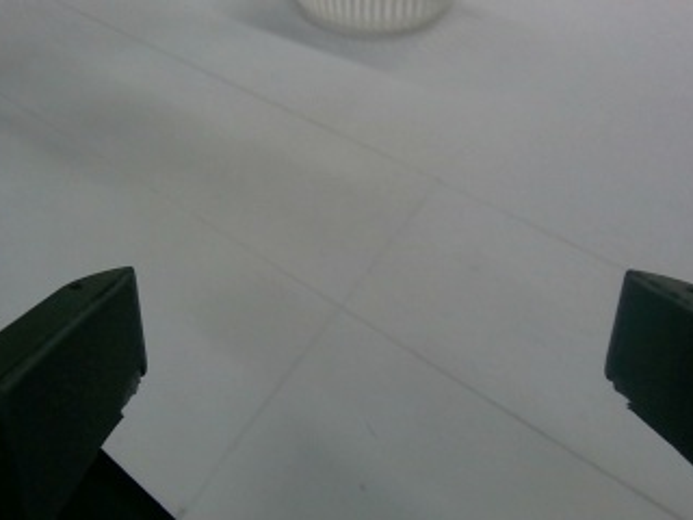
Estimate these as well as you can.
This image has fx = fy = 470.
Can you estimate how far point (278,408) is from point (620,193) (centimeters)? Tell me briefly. Estimated: 20.5 cm.
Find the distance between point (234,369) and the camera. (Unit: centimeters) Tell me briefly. Roughly 20.6 cm from the viewpoint.
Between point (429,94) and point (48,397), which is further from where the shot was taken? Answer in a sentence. Point (429,94) is the farther one.
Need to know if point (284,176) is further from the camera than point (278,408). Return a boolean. true
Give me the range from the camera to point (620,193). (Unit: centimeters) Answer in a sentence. It's roughly 25.1 cm from the lens.
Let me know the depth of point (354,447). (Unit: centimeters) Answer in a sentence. The camera is 18.8 cm from point (354,447).
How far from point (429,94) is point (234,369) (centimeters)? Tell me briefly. About 20.3 cm, straight-line.
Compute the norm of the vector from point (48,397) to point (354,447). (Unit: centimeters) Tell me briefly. Roughly 14.6 cm in a straight line.
